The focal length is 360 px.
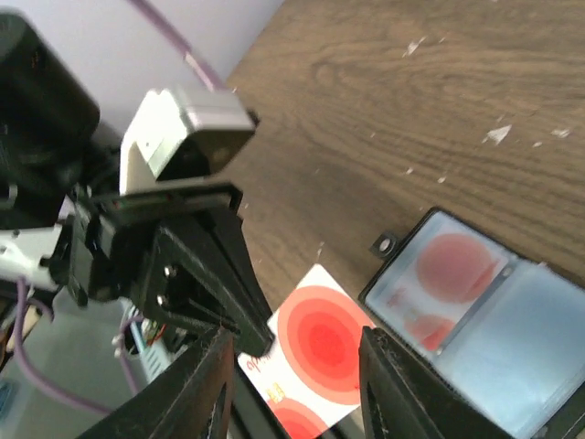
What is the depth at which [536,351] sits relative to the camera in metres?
0.212

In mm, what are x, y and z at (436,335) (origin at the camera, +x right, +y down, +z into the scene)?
(104, 82, 253)

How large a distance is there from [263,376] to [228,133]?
12.1cm

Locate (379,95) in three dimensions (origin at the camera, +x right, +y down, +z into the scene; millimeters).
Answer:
(100, -139, 399)

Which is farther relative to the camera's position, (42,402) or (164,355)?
(42,402)

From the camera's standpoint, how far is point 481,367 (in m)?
0.226

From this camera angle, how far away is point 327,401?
6.24 inches

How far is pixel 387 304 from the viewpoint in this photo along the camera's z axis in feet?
0.931

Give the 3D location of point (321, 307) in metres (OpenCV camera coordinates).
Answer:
(0.013, 0.037, 0.151)

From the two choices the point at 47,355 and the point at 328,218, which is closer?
the point at 328,218

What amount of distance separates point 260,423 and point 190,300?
0.586 feet

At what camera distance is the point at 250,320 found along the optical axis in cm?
17.2

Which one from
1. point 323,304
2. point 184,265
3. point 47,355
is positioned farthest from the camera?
point 47,355

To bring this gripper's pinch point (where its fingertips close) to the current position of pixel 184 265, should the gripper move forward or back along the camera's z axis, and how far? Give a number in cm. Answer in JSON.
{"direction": "forward", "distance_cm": 8.1}

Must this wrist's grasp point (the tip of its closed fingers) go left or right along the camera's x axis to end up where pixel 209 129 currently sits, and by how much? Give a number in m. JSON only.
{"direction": "left", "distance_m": 0.036}

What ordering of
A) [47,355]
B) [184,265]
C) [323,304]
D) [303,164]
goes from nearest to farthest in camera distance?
[323,304]
[184,265]
[303,164]
[47,355]

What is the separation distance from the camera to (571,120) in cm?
26.6

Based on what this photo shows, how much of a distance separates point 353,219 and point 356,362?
0.217 metres

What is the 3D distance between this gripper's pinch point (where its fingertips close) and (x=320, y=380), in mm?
75

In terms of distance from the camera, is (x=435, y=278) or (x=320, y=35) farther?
(x=320, y=35)

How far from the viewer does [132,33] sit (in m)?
0.595

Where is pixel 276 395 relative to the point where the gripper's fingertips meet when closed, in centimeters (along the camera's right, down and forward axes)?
(-0.9, 5.4, 8.3)

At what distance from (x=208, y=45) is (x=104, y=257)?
2.005ft

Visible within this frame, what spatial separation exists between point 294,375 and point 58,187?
0.639ft

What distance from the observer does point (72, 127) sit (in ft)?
0.648

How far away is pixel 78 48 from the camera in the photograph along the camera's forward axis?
0.565 metres

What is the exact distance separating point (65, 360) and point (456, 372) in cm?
60.5
